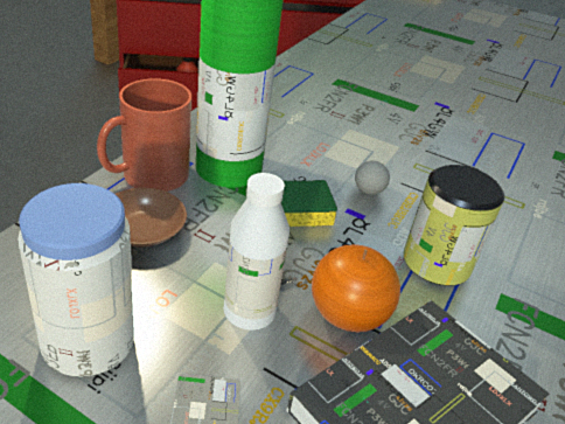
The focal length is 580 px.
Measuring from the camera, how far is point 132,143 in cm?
65.8

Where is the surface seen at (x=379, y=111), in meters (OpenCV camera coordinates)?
(0.152, -0.159, 0.924)

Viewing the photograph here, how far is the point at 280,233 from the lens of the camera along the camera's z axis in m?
0.491

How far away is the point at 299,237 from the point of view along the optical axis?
665 mm

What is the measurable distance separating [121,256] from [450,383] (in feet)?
0.954

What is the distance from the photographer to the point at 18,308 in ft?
1.750

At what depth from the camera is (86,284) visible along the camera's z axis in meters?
0.418

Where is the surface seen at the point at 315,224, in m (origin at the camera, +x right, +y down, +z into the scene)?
(0.038, 0.015, 0.681)

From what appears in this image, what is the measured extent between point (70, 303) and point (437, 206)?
35.4 centimetres

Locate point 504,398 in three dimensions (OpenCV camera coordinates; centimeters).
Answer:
(18.1, 15.2, 49.9)

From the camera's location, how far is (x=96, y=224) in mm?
415

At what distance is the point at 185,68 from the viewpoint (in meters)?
1.695

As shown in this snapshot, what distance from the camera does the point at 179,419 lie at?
470mm

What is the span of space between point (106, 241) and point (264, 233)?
0.133 metres

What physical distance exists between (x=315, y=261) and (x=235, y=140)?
0.170 m

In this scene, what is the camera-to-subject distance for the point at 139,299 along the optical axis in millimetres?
562

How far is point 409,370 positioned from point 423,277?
146 millimetres

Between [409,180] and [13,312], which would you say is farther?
[409,180]

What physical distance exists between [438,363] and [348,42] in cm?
76.9
